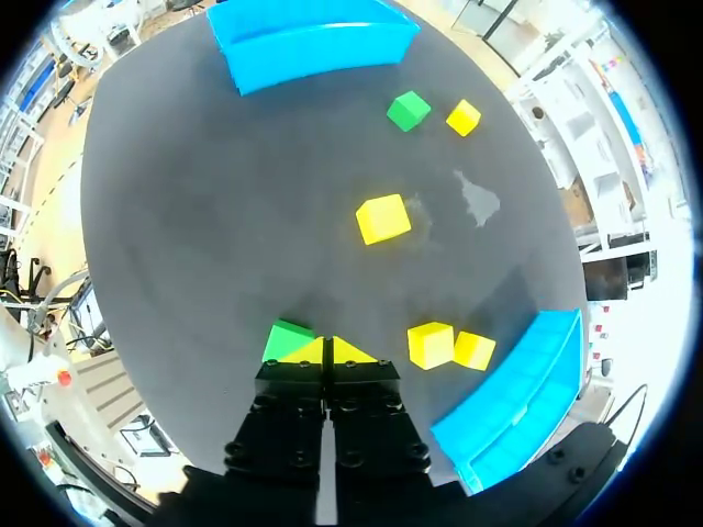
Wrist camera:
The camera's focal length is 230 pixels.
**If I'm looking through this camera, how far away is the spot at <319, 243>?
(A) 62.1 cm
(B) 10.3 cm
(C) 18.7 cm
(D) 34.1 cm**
C

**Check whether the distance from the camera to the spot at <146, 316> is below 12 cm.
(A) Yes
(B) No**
B

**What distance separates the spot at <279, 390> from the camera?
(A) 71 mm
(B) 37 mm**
A

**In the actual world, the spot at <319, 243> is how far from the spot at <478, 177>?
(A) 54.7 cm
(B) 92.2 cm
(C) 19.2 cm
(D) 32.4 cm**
C

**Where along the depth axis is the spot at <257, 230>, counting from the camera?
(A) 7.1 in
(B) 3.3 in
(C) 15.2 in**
A

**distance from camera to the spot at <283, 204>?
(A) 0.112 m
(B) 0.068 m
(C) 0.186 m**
C

